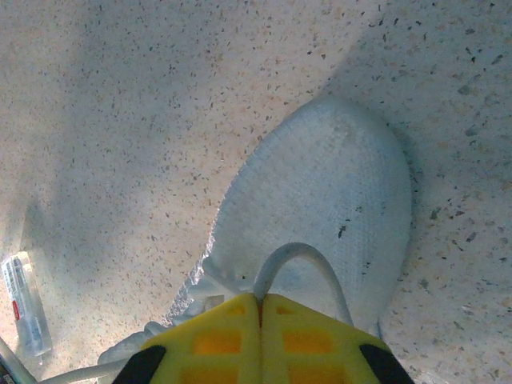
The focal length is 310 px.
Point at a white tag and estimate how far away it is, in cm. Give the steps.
Pixel: (15, 278)
Opposite edges: (8, 258), (24, 315)
Apparent size = sqrt((24 - 8)**2 + (315 - 258)**2) = 59 px
Physical size ~ 7.2 cm
Distance = focal length * physical size / apparent size = 310 * 7.2 / 59 = 37.8 cm
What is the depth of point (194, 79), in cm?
21.0
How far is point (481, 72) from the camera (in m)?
0.123
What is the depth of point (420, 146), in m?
0.137
